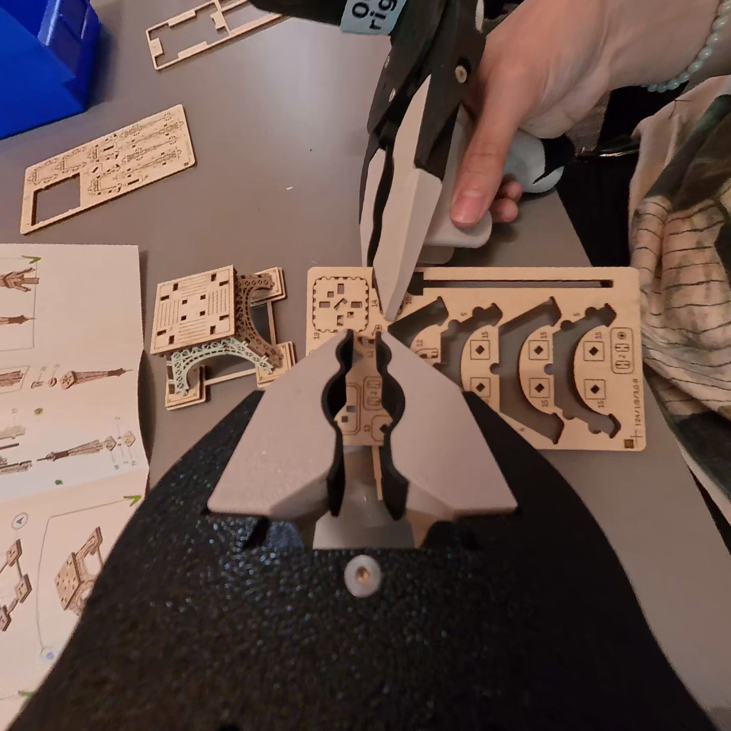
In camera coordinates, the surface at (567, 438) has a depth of 150 millimeters.
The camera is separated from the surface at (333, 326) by 154 millimeters.
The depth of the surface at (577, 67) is 147 millimeters.
